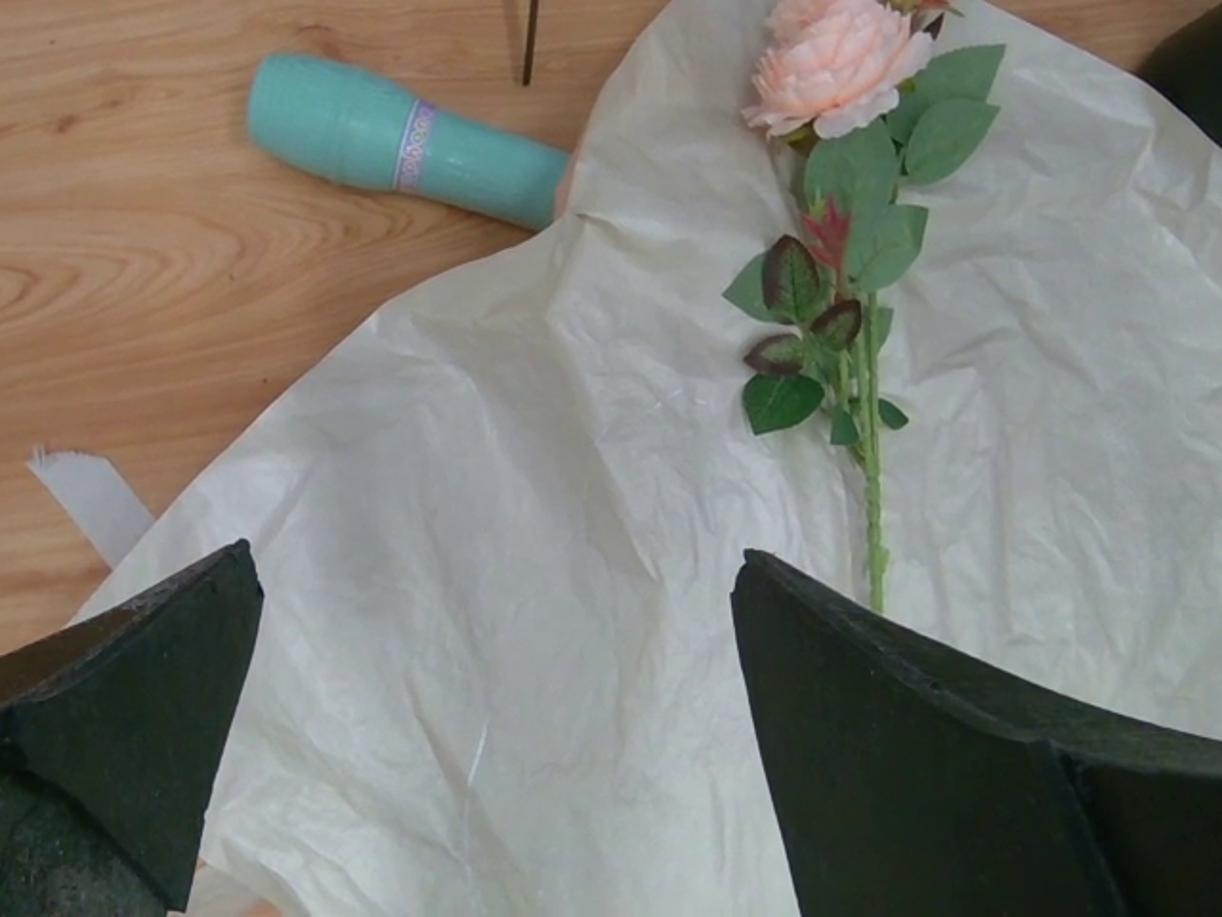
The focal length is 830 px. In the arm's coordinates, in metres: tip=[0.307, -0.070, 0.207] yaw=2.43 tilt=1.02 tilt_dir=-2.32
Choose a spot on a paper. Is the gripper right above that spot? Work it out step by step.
Paper: pixel (503, 491)
Where the gripper would land: (466, 567)
Offset right in the image ≈ 0.012 m
Offset up in the image ≈ 0.027 m
Image right, in the arm's axes = (cos(yaw), sin(yaw)) = (cos(2.43), sin(2.43)) = (-0.757, 0.653)
Image up, in the arm's axes = (-sin(yaw), cos(yaw)) = (-0.653, -0.757)
Move = offset right * image right + offset up * image up = 0.012 * (-0.757, 0.653) + 0.027 * (-0.653, -0.757) = (-0.027, -0.013) m
New position = tip + move = (0.307, -0.070) + (-0.027, -0.013) = (0.280, -0.083) m
Length of the move = sqrt((-0.027)^2 + (-0.013)^2) = 0.030 m
Lined up (within 0.02 m)? 0.030 >= 0.02, so no
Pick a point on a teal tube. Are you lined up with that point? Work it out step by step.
Teal tube: pixel (338, 123)
Where the gripper would land: (466, 567)
Offset right in the image ≈ -0.052 m
Offset up in the image ≈ 0.168 m
Image right, in the arm's axes = (cos(yaw), sin(yaw)) = (cos(2.43), sin(2.43)) = (-0.757, 0.653)
Image up, in the arm's axes = (-sin(yaw), cos(yaw)) = (-0.653, -0.757)
Move = offset right * image right + offset up * image up = -0.052 * (-0.757, 0.653) + 0.168 * (-0.653, -0.757) = (-0.070, -0.161) m
New position = tip + move = (0.307, -0.070) + (-0.070, -0.161) = (0.237, -0.231) m
Length of the move = sqrt((-0.070)^2 + (-0.161)^2) = 0.176 m
Lined up (within 0.02 m)? 0.176 >= 0.02, so no
